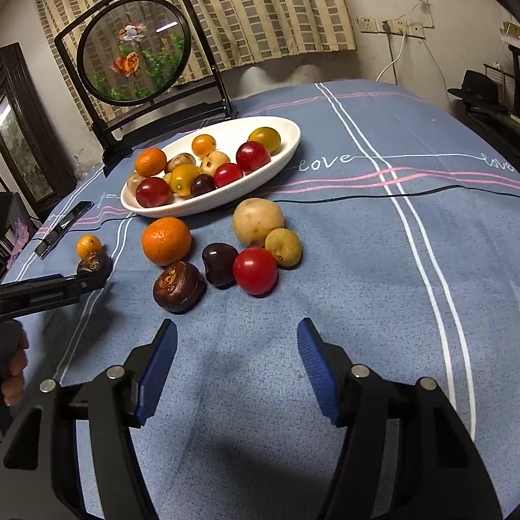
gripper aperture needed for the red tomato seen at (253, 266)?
Around 30 mm.

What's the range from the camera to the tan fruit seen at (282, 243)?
Around 168 mm.

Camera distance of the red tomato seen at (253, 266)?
Around 158 mm.

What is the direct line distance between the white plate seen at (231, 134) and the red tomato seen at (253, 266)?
Around 301 mm.

